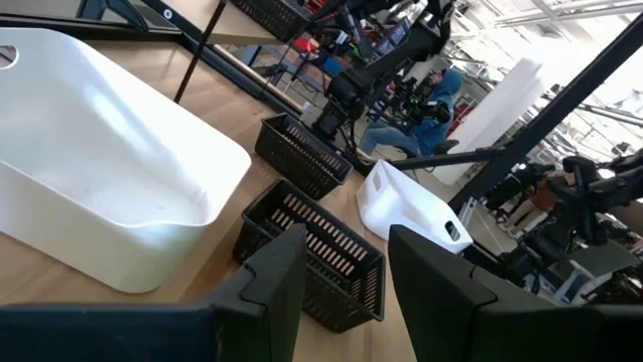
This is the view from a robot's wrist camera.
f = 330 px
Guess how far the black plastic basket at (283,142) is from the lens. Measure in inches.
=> 19.4 in
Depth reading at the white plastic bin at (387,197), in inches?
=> 21.2 in
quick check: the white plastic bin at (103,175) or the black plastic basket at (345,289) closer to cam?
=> the white plastic bin
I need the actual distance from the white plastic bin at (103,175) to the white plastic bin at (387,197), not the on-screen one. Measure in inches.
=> 15.5 in
